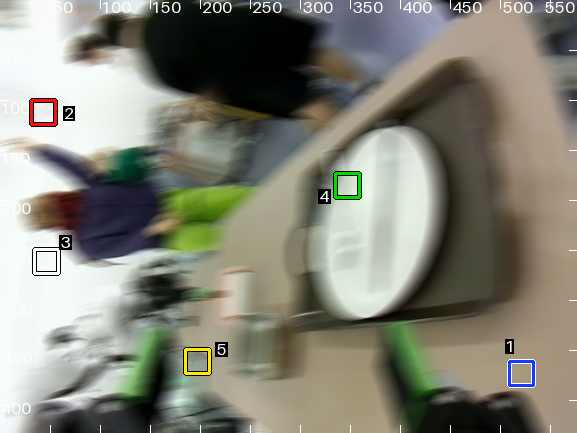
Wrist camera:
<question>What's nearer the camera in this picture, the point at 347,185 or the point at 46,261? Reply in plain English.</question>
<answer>Of the point at 347,185 and the point at 46,261, the lower depth value goes to the point at 347,185.</answer>
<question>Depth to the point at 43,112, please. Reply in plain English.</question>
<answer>From where the picture was taken, the point at 43,112 is about 4.48 m away.</answer>
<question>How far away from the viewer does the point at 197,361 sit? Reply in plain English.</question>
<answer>The distance from the camera to the point at 197,361 comes out to 2.09 m.</answer>
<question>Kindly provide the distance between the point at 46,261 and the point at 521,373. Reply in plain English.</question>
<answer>The estimated distance from the point at 521,373 to the point at 46,261 is 5.01 m.</answer>
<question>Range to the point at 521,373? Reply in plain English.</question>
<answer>The depth of the point at 521,373 is 0.28 m.</answer>
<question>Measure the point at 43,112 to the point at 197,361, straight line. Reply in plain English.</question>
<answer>The estimated distance from the point at 197,361 to the point at 43,112 is 4.39 m.</answer>
